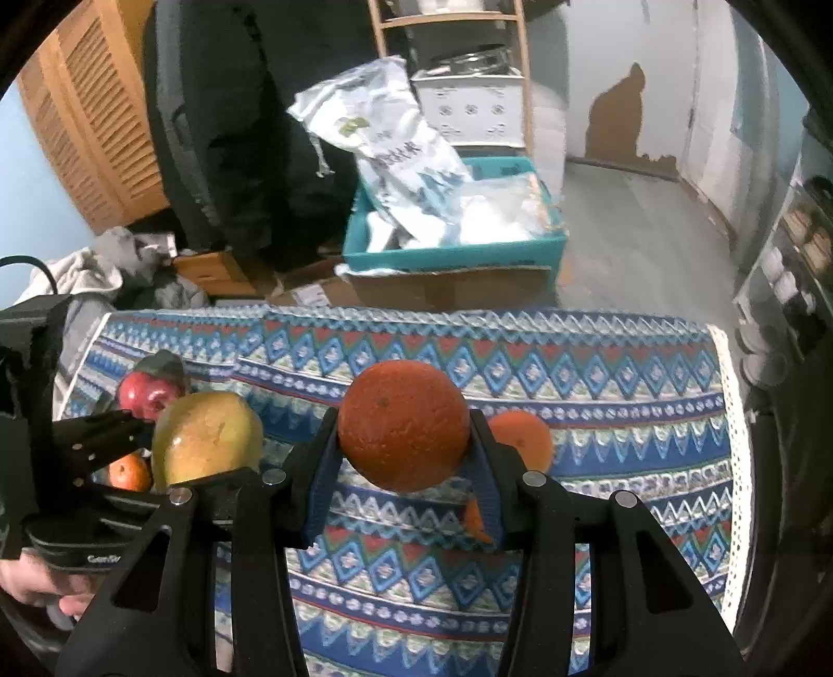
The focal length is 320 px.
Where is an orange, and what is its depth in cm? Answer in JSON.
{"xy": [403, 417], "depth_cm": 9.1}
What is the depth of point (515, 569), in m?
0.21
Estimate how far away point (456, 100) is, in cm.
51.1
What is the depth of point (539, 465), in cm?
22.3
